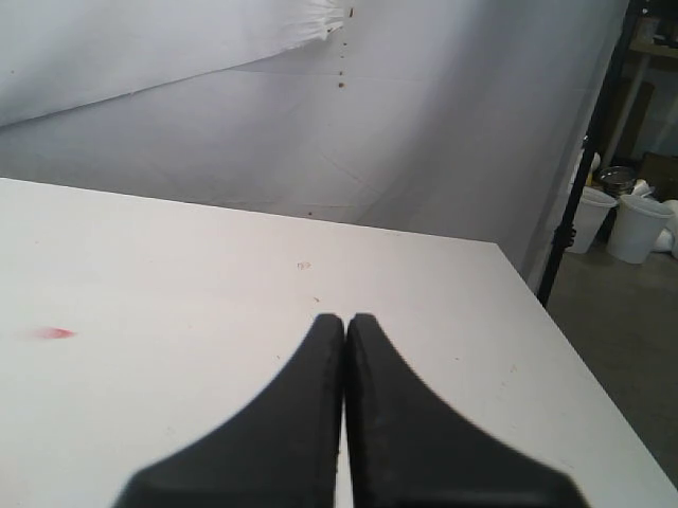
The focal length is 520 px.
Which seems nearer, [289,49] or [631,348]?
[289,49]

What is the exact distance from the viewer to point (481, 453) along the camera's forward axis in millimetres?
63

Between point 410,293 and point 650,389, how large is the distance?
5.063 feet

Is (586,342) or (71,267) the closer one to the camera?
(71,267)

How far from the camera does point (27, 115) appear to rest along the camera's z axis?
2.955ft

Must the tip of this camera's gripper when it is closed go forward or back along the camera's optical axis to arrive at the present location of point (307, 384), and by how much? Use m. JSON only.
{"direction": "back", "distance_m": 0.036}

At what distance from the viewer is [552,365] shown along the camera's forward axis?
1.658ft

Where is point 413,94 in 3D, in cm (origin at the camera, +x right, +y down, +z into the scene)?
(13.6, -25.1, 94.6)

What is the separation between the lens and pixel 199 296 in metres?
0.505

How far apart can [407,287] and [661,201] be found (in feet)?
11.430

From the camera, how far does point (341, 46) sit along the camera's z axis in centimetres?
90.3

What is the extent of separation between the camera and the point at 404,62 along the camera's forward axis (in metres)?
0.923

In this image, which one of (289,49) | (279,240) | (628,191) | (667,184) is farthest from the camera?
(667,184)

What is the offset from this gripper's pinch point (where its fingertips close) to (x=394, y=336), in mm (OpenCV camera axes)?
(53, 66, 384)

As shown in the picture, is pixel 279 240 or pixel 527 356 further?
pixel 279 240

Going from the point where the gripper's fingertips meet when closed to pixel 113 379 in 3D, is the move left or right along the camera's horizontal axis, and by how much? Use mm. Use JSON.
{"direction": "left", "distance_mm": 167}

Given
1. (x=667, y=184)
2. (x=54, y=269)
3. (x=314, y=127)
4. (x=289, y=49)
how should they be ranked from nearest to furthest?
1. (x=54, y=269)
2. (x=289, y=49)
3. (x=314, y=127)
4. (x=667, y=184)

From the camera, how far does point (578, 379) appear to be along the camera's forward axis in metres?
0.493

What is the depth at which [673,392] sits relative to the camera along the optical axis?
173.3 cm

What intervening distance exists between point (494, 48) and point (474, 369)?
2.138 feet

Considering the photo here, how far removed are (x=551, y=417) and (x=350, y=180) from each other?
2.095 feet

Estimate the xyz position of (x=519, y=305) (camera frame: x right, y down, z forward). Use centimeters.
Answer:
(20.9, 8.3, 60.4)

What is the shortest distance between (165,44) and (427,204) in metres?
0.555

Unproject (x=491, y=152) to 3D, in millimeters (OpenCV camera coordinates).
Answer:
(292, -154, 1002)

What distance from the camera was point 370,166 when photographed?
99.5cm

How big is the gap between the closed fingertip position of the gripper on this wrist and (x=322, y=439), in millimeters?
55

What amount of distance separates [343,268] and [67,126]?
61.1 centimetres
